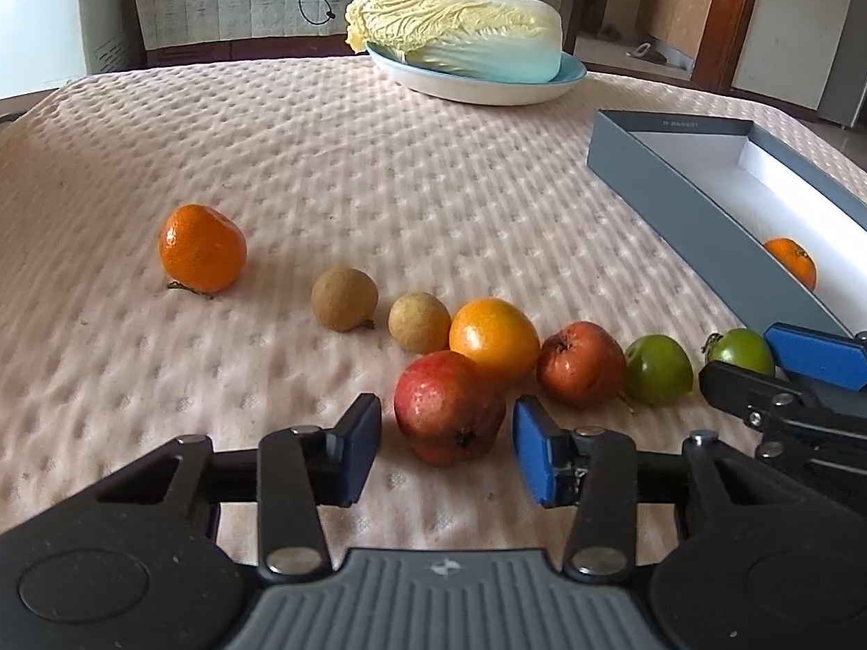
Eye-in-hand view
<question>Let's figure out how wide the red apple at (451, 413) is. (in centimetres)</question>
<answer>My estimate is 3.5 centimetres.</answer>
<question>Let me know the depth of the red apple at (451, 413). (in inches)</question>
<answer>5.6 inches or so.</answer>
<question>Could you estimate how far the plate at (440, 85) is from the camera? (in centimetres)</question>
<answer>The depth is 38.5 centimetres.</answer>
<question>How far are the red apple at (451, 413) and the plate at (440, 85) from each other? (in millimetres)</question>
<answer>Best guess: 311 millimetres.</answer>
